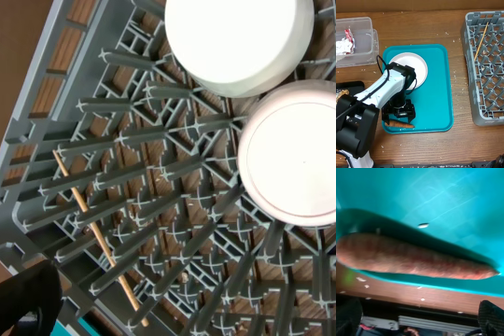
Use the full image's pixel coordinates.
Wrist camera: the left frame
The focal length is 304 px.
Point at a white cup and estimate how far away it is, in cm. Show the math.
Pixel: (240, 42)
Edges: (171, 49), (306, 49)
Size in pixels = 306 - 171 = 135 px
Real size ≈ 10.4 cm
Distance = focal length × real size / size in pixels = 304 × 10.4 / 135 = 23.4 cm
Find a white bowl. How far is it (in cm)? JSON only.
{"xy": [312, 165], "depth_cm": 20.9}
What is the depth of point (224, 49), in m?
0.222
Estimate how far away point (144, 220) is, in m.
0.314
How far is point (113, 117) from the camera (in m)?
0.359
